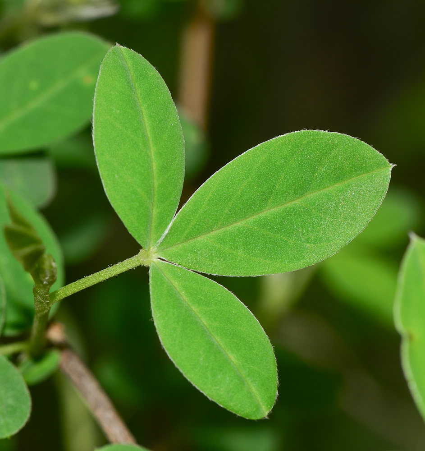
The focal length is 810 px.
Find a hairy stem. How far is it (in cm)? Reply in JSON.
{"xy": [102, 275], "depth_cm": 6.5}
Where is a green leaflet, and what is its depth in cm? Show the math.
Position in the image: (280, 206)
Edges: (159, 255), (388, 163)
Span in pixels = √((388 - 159)² + (255 - 163)²) = 247 px
Actual span ≈ 2.1 cm
Distance from the camera = focal length × actual span / span in pixels = 810 × 2.1 / 247 = 6.9 cm
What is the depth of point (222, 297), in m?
0.069
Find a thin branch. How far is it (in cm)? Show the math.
Position in the image: (90, 390)
Edges: (49, 327), (125, 443)
Span in pixels = √((125 - 49)² + (443 - 327)²) = 139 px
Actual span ≈ 1.4 cm
Distance from the camera = focal length × actual span / span in pixels = 810 × 1.4 / 139 = 8.2 cm
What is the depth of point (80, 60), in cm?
9.1
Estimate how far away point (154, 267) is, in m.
0.070
